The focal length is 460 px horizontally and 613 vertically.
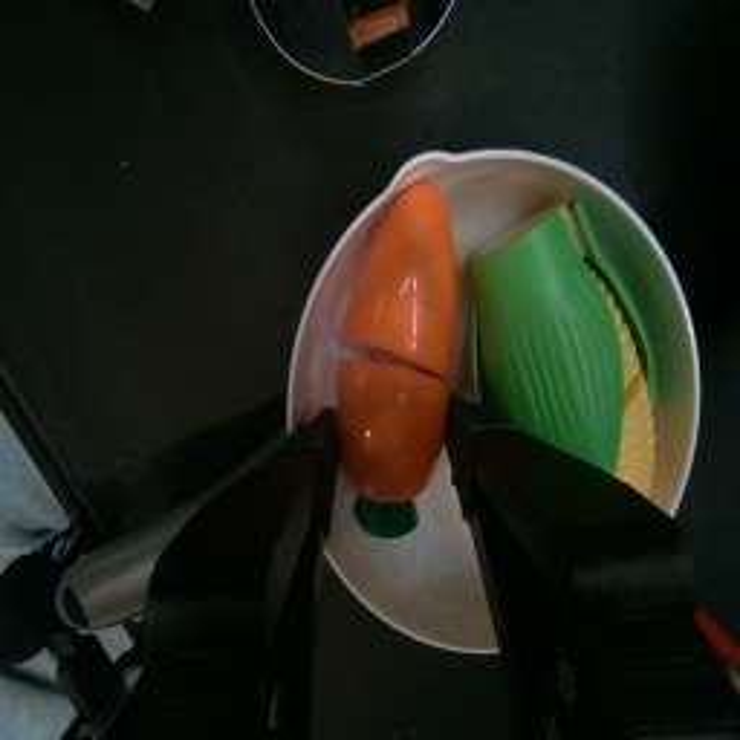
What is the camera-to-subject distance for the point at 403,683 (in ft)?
0.676

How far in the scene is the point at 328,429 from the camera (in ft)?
0.429

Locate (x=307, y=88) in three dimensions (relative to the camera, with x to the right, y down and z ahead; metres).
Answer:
(-0.020, -0.071, 0.147)

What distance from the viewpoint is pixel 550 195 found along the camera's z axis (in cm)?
12.4

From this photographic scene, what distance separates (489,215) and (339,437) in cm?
6.8

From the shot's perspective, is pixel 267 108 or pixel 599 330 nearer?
pixel 599 330

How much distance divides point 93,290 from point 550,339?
162 millimetres

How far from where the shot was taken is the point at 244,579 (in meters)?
0.072

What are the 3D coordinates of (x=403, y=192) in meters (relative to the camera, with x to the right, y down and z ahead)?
(0.009, -0.040, 0.128)

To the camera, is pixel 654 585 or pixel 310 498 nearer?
pixel 654 585

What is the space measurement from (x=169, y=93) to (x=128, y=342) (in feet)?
0.231

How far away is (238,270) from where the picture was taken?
16.4cm

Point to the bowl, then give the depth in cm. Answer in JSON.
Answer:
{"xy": [660, 290], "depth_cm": 11.8}

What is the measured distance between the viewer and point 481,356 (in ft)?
0.444

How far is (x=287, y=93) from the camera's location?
148 mm

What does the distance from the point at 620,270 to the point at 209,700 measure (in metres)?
0.120

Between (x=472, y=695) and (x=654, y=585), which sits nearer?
(x=654, y=585)

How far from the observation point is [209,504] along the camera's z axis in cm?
9.0
